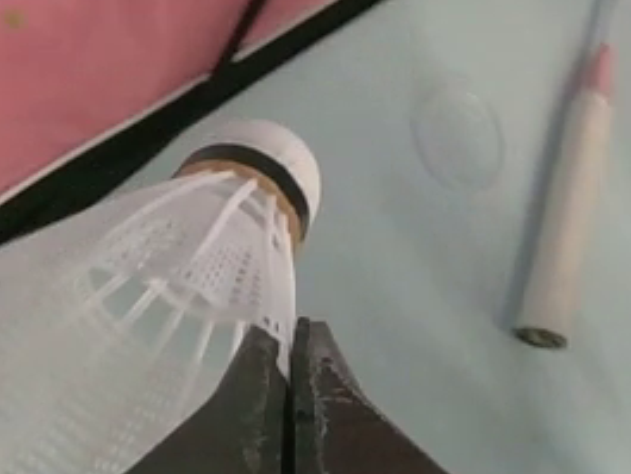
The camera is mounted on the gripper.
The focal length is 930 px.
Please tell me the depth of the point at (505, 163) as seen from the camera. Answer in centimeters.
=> It's about 54.9 centimeters away.
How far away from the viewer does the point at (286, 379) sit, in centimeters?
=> 11.3 centimeters.
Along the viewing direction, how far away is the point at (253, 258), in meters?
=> Somewhere near 0.153 meters.
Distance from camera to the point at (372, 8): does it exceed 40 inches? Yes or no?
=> no
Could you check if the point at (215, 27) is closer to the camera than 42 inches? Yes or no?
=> yes
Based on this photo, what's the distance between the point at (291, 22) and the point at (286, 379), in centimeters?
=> It comes to 38.4 centimeters.
